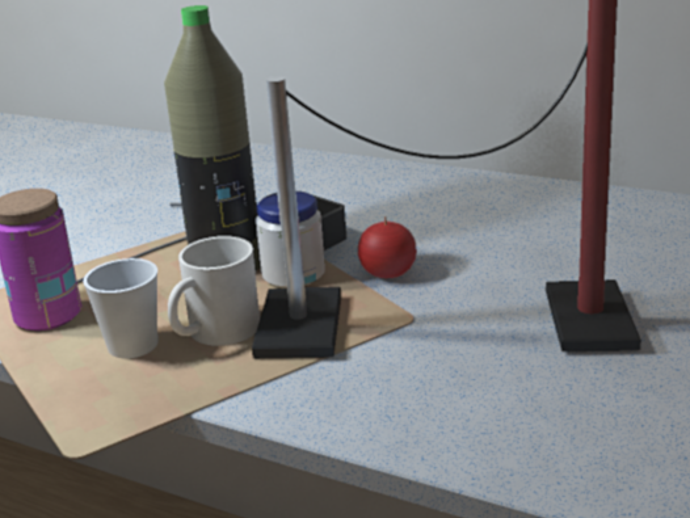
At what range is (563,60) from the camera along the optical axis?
4.232 ft

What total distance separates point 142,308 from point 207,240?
4.26 inches

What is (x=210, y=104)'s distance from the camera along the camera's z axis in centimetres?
105.2

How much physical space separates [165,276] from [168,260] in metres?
0.043

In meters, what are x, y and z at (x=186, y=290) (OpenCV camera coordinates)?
(-0.162, 0.032, 1.006)

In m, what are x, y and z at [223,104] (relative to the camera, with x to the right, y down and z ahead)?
(-0.132, -0.168, 1.058)

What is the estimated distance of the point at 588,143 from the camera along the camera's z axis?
92.2cm

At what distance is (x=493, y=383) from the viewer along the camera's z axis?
0.929 metres

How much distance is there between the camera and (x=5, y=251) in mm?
1023

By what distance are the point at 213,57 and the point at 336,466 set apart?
0.463 meters

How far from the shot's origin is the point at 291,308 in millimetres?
1022

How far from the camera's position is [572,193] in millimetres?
1318

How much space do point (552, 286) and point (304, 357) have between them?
0.280 meters

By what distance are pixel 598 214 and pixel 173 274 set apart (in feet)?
1.654

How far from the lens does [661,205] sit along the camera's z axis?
4.150ft

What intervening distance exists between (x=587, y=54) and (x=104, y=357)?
0.562 m

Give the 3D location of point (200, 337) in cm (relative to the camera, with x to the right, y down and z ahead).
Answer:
(-15.1, 8.2, 102.1)

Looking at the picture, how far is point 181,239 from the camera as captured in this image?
4.103 ft
